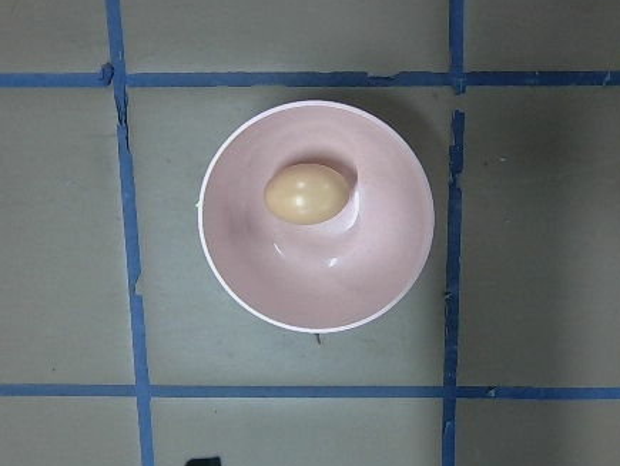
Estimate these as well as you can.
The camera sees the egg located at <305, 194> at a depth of 447 millimetres.
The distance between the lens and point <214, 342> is 517 millimetres.
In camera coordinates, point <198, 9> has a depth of 466 millimetres.
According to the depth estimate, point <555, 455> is 509 millimetres from the camera.
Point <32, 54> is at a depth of 484 millimetres.
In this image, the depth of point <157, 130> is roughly 487 millimetres.
